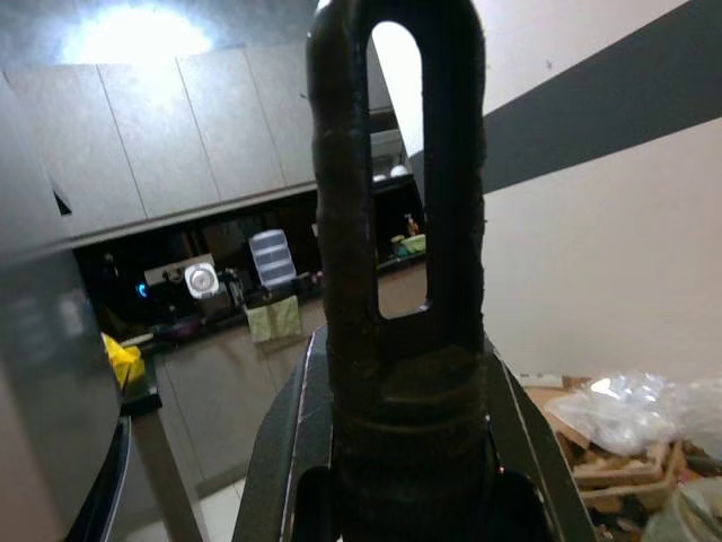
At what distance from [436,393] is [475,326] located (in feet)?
0.037

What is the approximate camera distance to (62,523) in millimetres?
356

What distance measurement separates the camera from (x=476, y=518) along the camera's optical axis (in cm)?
6.2

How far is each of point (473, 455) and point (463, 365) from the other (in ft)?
0.043

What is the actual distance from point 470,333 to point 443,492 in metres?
0.022

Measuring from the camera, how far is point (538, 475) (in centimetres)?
6.0

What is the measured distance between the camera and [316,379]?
0.076m

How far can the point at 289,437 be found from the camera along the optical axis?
0.067m

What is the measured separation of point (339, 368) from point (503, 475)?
26 mm

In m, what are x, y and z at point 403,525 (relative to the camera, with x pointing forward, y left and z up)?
(0.065, -0.005, -0.037)

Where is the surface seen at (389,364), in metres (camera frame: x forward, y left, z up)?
(0.066, -0.004, -0.014)

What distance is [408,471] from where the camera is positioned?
64mm

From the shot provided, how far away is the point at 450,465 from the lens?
6.4cm

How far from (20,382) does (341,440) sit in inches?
15.99

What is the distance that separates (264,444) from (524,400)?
0.043 meters

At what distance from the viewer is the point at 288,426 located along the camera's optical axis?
6.9 cm

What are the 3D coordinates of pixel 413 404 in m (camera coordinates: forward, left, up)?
(0.063, -0.007, -0.019)

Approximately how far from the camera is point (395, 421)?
0.064 metres
